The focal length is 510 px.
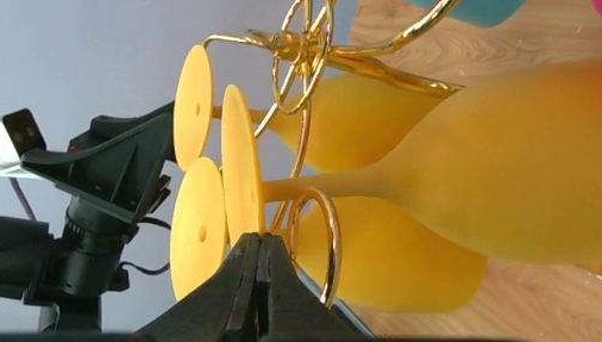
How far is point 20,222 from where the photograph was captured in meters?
0.43

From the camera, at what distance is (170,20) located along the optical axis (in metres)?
0.78

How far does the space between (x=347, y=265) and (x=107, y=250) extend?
26.4 cm

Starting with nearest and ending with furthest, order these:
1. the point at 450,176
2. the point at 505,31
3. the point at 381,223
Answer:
the point at 450,176, the point at 381,223, the point at 505,31

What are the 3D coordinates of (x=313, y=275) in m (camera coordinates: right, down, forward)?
(0.007, 0.057, 0.278)

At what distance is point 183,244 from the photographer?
26.0 cm

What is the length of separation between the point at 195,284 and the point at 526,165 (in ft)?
0.50

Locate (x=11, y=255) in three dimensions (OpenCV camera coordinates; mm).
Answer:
(-246, 72, 422)

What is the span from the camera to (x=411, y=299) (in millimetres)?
296

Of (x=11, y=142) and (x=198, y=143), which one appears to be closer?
(x=198, y=143)

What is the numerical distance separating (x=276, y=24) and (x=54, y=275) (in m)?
0.55

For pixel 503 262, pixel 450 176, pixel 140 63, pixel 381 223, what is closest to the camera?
pixel 450 176

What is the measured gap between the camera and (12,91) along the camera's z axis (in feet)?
2.35

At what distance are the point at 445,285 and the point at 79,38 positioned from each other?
0.65m

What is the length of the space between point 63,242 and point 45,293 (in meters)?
0.05

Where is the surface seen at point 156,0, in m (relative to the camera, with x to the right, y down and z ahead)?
(-0.217, -0.254, 0.759)

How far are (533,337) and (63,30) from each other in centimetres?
70.3

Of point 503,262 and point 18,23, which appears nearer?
point 503,262

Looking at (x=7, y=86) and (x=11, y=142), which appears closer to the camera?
(x=11, y=142)

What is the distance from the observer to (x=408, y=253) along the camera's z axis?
28.5 cm

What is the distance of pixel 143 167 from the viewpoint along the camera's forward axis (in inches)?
15.15

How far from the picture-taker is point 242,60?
834 millimetres

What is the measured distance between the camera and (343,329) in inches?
3.14
